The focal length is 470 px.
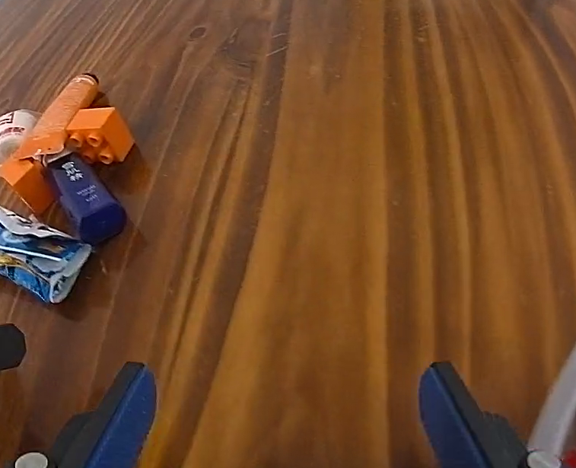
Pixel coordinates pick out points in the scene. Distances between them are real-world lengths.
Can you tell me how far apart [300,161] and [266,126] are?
39 millimetres

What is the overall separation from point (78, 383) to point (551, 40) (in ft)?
1.22

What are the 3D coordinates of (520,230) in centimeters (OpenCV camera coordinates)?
(10.9, -0.2, 20.1)

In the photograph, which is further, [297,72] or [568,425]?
[297,72]

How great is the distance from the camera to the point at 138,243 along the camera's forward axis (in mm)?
240

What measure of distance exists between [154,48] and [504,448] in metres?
0.39

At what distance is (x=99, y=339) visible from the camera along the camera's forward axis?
21.0cm

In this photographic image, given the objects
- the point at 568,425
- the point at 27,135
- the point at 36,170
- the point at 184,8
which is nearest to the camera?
the point at 568,425

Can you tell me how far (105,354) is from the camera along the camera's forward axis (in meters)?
0.20

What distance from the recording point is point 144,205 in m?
0.26

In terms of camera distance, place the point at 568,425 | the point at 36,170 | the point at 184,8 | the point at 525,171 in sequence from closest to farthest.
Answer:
the point at 568,425, the point at 525,171, the point at 36,170, the point at 184,8

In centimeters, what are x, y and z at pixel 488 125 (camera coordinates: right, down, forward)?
(11.3, -6.2, 24.4)

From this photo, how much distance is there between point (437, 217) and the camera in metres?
0.21

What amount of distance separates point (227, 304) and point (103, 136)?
0.446ft

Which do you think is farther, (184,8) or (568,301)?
(184,8)

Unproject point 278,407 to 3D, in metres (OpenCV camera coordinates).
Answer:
(-0.004, 0.068, 0.177)

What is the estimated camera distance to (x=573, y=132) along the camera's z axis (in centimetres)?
23.1

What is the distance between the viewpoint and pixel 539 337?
6.71 inches

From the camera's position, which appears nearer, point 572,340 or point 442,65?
point 572,340

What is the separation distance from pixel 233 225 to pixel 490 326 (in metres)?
0.13

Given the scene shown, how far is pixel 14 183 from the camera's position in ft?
0.81

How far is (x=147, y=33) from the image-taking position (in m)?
0.39

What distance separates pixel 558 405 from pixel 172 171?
0.23m
